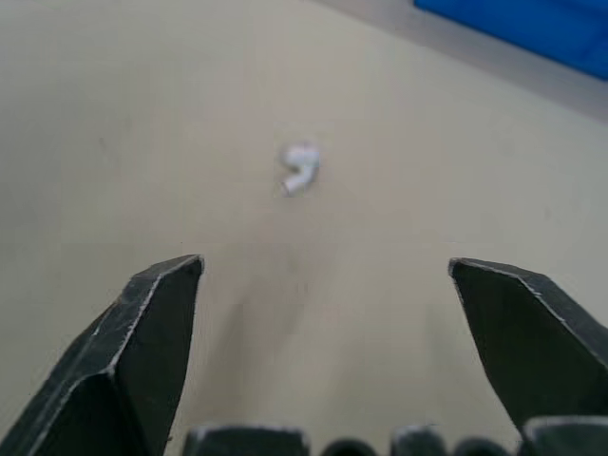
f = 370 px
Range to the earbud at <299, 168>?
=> 177 millimeters
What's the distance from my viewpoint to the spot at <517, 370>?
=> 76 millimeters
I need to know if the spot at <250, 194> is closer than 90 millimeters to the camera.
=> No
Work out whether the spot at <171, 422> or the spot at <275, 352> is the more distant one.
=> The spot at <275, 352>
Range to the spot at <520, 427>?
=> 75 millimeters
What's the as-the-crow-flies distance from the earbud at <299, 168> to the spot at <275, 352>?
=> 88 millimeters
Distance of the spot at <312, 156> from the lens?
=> 180 millimeters
